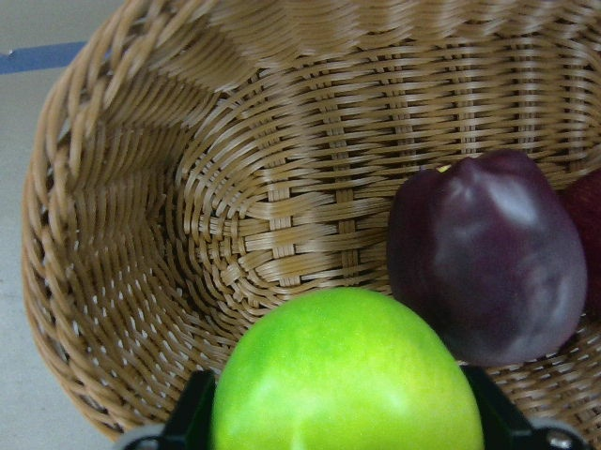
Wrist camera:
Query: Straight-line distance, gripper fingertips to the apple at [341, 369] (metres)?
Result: About 0.041 m from the apple at [341, 369].
